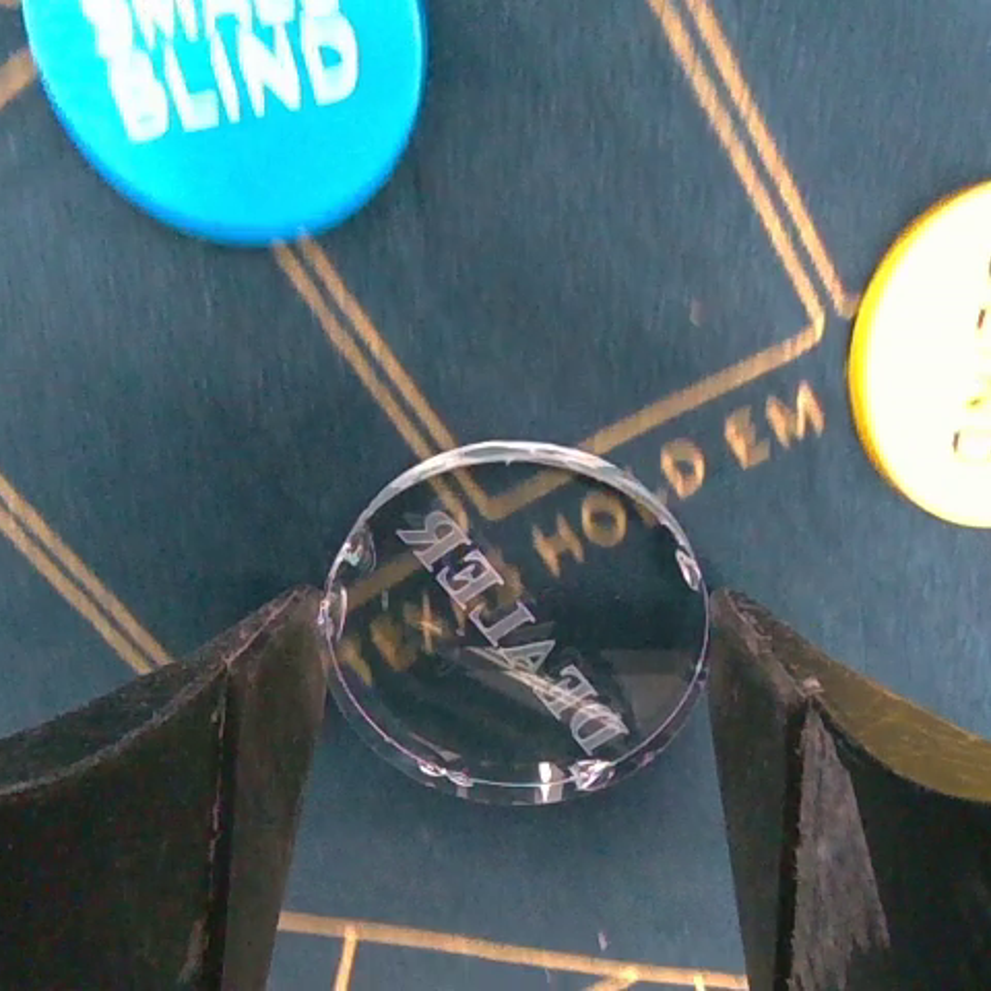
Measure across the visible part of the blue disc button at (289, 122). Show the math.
Actual size ≈ 4.6 cm
Endpoints: (62, 122), (413, 122)
Apparent size = 413 - 62 = 351 px
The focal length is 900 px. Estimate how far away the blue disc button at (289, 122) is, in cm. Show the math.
Distance from the camera = focal length × actual size / apparent size = 900 × 4.6 / 351 = 11.8 cm
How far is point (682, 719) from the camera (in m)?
0.158
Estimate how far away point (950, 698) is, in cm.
16.2
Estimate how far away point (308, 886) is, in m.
0.172
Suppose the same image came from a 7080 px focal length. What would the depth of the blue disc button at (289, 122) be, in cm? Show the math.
Distance from the camera = focal length × actual size / apparent size = 7080 × 4.6 / 351 = 92.8 cm
